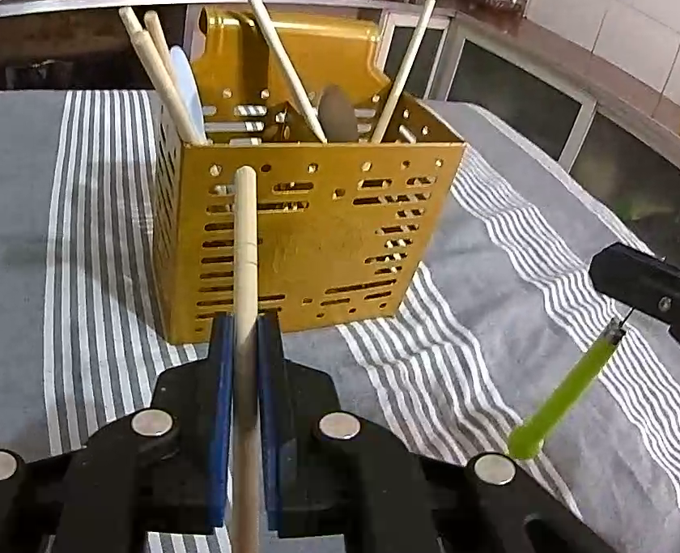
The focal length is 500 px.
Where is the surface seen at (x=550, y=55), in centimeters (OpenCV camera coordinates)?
(62.8, -59.3, 124.1)

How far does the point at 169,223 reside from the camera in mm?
229

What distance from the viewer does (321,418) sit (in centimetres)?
8.4

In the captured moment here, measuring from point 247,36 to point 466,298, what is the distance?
232mm

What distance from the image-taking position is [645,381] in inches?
13.23

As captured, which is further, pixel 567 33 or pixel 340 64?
pixel 567 33

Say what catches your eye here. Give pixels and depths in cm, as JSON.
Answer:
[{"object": "wooden chopstick", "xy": [246, 257], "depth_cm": 12.2}]

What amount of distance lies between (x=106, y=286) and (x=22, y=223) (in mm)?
86

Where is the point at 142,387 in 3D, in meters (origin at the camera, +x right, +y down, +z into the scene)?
(-0.098, 0.059, 0.237)

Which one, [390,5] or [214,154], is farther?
[390,5]

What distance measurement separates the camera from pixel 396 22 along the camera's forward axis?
50.48 inches

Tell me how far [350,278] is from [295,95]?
0.346 ft

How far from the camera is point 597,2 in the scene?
1.501 m

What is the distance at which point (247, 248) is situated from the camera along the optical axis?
123mm

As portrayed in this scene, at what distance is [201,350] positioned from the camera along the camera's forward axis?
26.8 cm

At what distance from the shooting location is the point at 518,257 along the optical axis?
411mm

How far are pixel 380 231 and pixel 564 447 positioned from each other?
17.8cm

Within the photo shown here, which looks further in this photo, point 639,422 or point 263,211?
point 639,422
